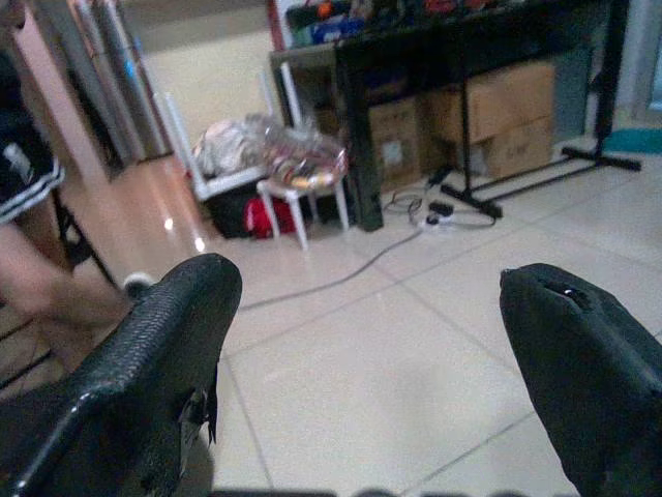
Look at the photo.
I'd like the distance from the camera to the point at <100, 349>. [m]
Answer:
0.060 m
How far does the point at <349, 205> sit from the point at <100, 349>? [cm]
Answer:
160.8 cm
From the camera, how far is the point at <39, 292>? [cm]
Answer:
75.3 cm
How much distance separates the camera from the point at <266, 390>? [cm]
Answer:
99.9 cm
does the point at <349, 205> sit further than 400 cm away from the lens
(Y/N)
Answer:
N
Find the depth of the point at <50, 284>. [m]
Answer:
0.766 m
